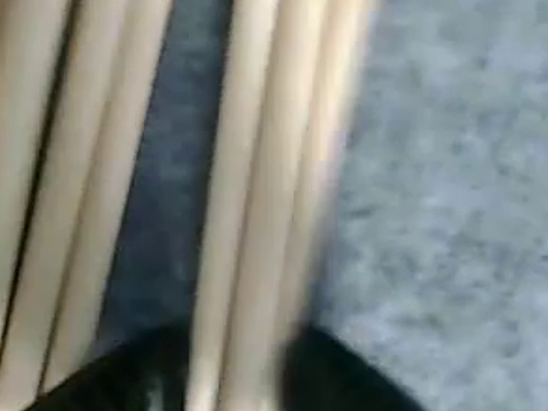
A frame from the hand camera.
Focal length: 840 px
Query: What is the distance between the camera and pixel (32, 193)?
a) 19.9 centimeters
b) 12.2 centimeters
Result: b)
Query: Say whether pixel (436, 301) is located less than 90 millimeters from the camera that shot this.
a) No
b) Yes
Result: a)
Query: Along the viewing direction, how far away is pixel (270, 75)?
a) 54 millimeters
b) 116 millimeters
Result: b)
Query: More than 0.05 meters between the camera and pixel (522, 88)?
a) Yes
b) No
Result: a)
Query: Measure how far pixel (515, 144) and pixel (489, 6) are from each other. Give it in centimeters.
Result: 2.0 centimeters
